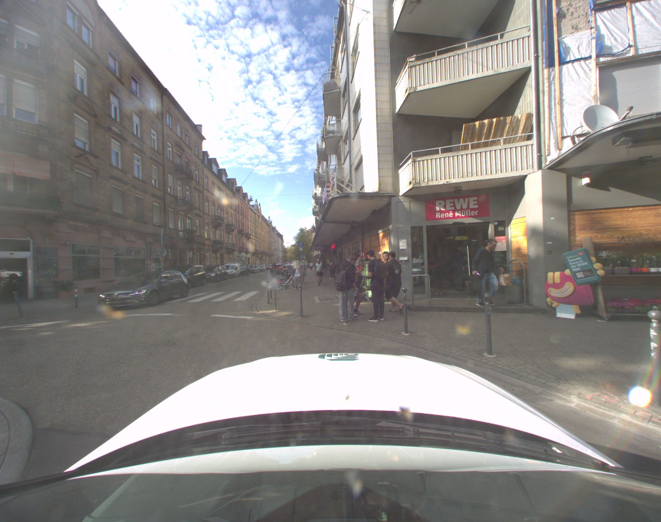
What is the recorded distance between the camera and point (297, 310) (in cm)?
812

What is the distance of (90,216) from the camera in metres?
15.5

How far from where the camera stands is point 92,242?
621 inches

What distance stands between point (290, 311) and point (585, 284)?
7503mm

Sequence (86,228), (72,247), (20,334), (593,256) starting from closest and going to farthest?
(593,256)
(20,334)
(72,247)
(86,228)

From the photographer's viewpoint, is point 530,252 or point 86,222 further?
point 86,222

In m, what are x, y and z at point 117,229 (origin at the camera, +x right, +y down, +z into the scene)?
(-15.73, -2.13, 17.87)

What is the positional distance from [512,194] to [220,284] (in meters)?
21.5

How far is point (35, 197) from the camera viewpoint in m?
12.4

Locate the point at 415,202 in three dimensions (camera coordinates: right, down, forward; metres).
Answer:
(2.60, -1.82, 7.97)

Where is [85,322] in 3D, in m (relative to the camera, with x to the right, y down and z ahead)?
(-7.28, 1.82, 7.21)

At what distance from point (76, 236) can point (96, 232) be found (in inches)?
58.4

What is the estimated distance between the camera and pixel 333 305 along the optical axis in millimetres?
8442

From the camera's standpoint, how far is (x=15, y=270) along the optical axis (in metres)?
15.3

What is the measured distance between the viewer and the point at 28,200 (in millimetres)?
12229

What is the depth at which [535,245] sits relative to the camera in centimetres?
623

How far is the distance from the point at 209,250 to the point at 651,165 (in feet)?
128

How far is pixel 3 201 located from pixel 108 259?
234 inches

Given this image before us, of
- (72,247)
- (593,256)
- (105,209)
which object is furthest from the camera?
(105,209)

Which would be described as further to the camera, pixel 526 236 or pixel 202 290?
pixel 202 290

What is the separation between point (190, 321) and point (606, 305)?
10.1 meters

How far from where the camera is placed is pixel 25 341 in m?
5.43
